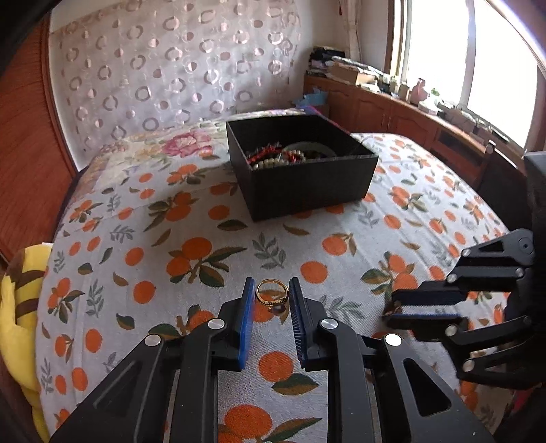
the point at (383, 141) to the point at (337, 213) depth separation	0.140 m
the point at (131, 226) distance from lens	0.185 m
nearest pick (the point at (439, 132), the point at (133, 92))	the point at (439, 132)
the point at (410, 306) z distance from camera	0.134 m
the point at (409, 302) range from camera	0.125 m
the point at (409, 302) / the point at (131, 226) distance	0.262 m
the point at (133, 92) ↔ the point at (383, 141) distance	1.961 m
